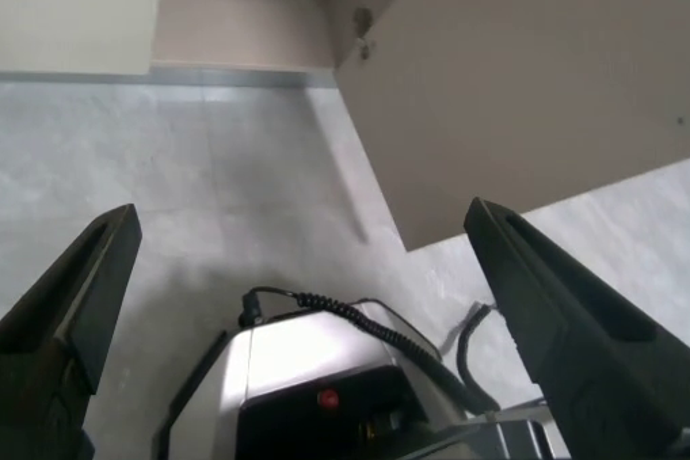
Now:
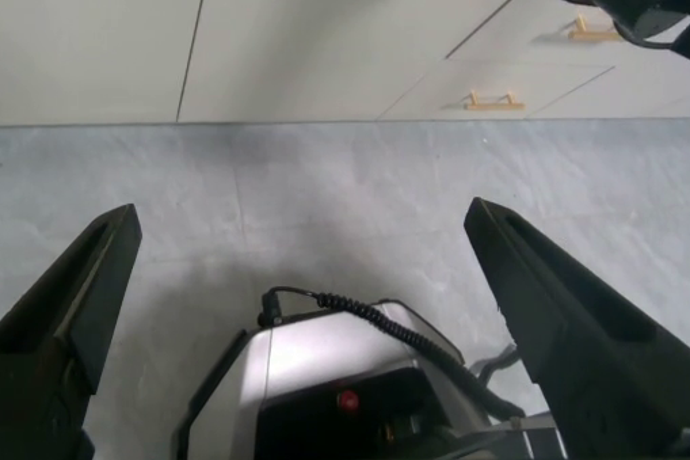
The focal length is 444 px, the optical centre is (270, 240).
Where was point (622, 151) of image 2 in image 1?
hidden
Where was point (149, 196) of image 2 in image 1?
[123, 152]
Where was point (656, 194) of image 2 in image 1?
hidden
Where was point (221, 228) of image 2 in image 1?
[194, 184]
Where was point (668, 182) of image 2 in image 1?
hidden
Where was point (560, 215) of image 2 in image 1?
hidden
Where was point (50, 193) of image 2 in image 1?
[24, 144]
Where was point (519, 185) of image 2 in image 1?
hidden
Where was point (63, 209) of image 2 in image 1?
[36, 160]
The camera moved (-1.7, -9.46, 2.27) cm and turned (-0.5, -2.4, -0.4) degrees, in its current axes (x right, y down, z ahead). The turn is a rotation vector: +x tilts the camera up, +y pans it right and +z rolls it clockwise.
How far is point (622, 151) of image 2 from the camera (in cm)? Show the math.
Same point in image 1: hidden, so can't triangulate
Depth by eye ≈ 126.8 cm
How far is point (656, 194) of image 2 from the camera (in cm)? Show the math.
Same point in image 1: hidden, so can't triangulate
Depth by eye ≈ 128.3 cm
